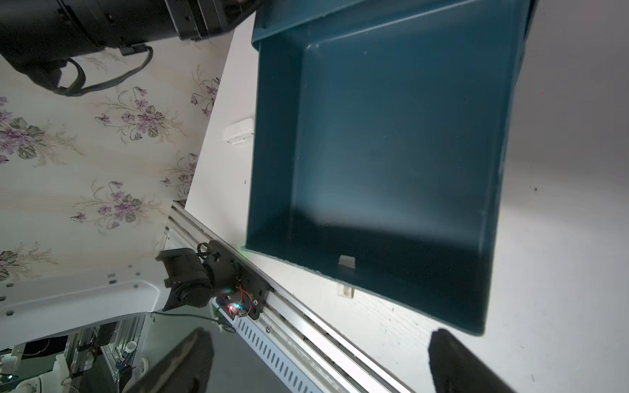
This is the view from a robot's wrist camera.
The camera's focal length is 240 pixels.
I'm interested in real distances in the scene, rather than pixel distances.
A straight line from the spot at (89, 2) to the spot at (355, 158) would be 213 mm long.
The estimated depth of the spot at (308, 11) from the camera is 181 mm.
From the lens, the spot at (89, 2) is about 165 mm away.
